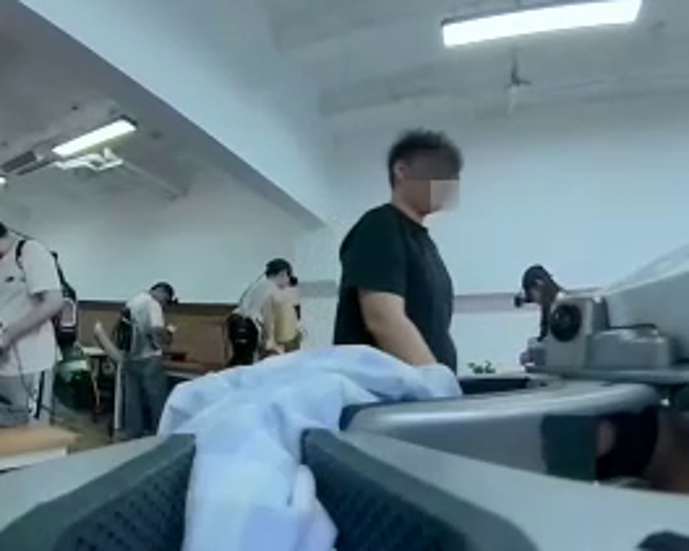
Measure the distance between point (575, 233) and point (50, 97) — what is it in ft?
16.60

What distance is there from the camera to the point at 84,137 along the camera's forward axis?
114.00 inches

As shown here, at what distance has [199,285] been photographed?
397.7 centimetres

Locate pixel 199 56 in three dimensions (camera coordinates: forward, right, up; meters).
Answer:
(1.779, -0.716, 1.156)

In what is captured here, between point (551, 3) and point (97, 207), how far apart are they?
16.560ft

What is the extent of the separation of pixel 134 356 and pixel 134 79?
2.58 m

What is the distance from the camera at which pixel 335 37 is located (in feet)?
8.41

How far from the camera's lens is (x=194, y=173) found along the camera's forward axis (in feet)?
13.61

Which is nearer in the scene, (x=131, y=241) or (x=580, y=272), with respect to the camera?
(x=580, y=272)

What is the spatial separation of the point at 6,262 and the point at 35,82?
2749 millimetres

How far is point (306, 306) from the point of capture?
3638 millimetres

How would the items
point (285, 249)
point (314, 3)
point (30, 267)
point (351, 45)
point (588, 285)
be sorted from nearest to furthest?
point (30, 267) < point (314, 3) < point (351, 45) < point (588, 285) < point (285, 249)

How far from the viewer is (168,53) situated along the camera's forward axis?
153.6cm

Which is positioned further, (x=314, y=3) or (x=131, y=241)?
(x=131, y=241)

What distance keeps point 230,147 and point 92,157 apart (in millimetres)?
2151

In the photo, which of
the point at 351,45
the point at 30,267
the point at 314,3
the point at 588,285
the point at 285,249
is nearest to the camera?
the point at 30,267

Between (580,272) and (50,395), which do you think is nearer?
(50,395)

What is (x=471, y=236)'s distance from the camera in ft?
11.11

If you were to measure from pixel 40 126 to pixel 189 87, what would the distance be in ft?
10.84

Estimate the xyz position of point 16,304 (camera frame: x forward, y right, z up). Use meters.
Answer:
(1.265, -1.328, -0.141)

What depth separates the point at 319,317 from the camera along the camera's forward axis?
3585 millimetres

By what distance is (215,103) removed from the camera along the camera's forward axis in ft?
6.22

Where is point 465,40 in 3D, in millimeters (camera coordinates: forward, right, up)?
(2083, 749, 1326)
